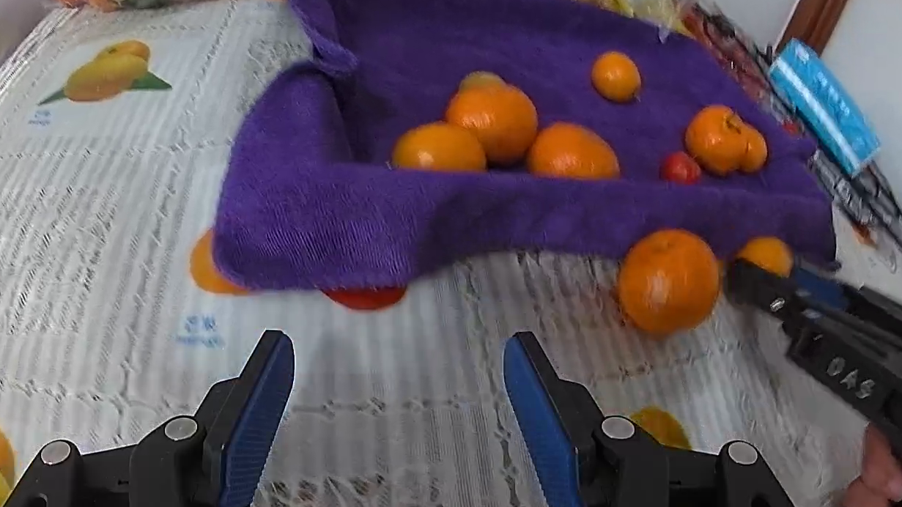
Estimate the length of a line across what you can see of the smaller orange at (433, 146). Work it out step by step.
Real size ≈ 3.4 cm
Edges: (394, 146), (481, 146)
Apparent size = 481 - 394 = 87 px
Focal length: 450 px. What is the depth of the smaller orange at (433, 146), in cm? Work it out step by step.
Depth = focal length * real size / apparent size = 450 * 3.4 / 87 = 17.6 cm
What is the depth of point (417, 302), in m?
0.160
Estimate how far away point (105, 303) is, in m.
0.137
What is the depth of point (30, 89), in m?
0.204
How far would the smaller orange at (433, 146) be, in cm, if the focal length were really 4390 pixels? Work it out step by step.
Depth = focal length * real size / apparent size = 4390 * 3.4 / 87 = 171.6 cm
